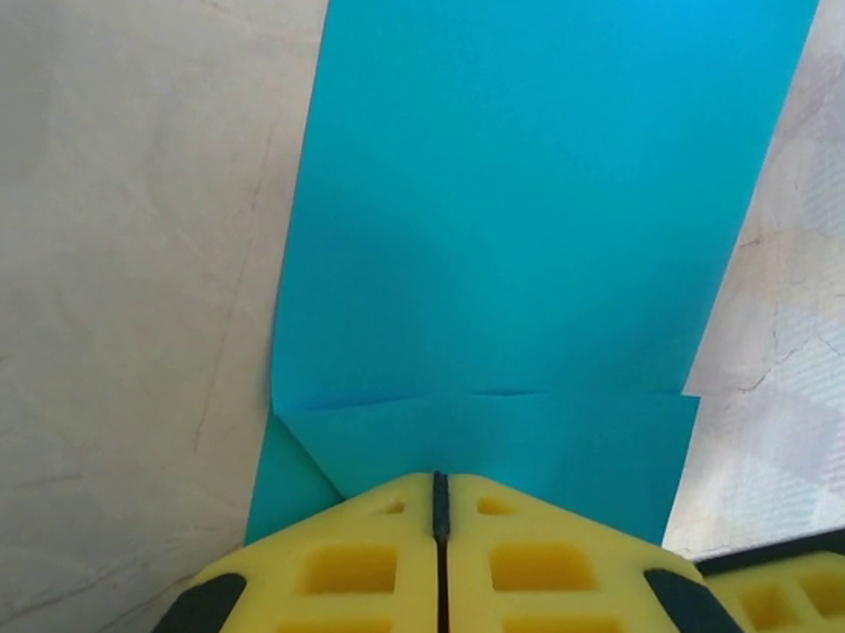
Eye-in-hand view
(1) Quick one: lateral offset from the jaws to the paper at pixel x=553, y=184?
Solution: 0.7 in right
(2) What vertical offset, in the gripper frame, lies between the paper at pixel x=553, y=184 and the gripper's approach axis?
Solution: 1.7 in up
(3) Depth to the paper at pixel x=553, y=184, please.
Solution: 3.7 in
